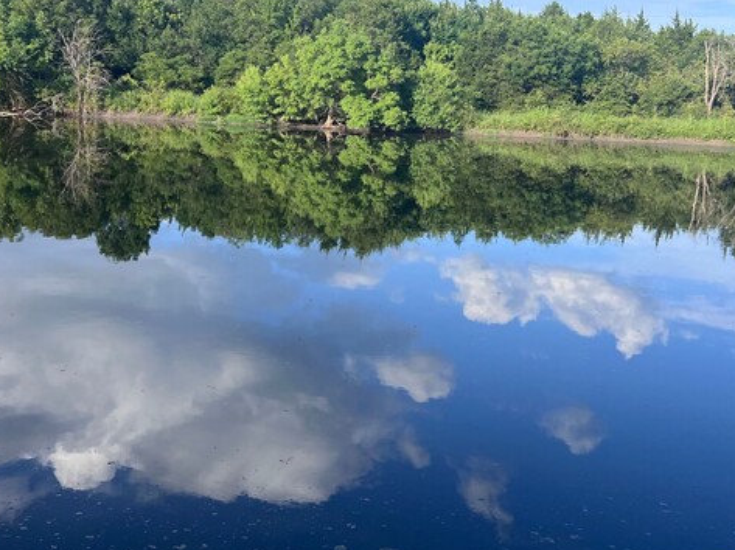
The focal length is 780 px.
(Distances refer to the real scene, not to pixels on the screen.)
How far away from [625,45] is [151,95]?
38413mm

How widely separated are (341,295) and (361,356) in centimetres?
261

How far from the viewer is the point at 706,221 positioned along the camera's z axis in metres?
20.6

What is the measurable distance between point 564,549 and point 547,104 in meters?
55.6

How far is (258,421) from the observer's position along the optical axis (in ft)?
23.2

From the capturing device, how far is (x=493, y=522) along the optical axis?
18.7 ft

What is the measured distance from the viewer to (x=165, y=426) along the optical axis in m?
6.92

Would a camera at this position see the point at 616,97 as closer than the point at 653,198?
No

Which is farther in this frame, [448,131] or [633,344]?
[448,131]

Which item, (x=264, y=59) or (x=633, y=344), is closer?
(x=633, y=344)

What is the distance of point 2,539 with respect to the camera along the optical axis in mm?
5199

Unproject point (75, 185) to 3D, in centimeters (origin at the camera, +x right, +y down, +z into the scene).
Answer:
(-754, -234, 2032)

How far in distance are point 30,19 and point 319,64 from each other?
19.0 metres

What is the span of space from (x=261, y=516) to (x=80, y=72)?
4986 cm

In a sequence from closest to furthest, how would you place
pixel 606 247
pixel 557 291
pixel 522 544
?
pixel 522 544 < pixel 557 291 < pixel 606 247

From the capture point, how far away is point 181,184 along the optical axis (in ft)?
71.7

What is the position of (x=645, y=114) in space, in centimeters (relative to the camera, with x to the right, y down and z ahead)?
(2111, -1221, 5786)

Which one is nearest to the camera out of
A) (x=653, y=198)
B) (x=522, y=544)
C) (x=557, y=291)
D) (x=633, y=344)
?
(x=522, y=544)

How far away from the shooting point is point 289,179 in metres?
23.9

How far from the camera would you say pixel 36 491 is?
581 cm

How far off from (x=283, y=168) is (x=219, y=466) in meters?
21.3

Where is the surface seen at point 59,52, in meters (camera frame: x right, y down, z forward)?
(-20.59, -14.97, 51.89)

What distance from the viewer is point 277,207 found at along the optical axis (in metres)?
18.7
